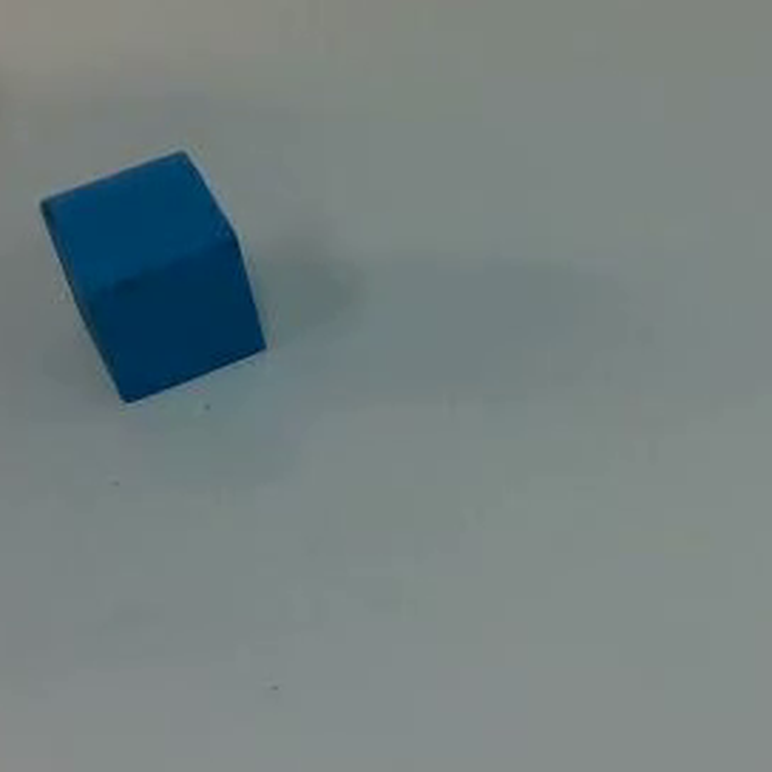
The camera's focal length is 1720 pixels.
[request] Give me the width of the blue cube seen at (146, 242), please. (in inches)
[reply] 2.0 inches
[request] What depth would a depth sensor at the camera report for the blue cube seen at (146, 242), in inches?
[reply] 20.7 inches
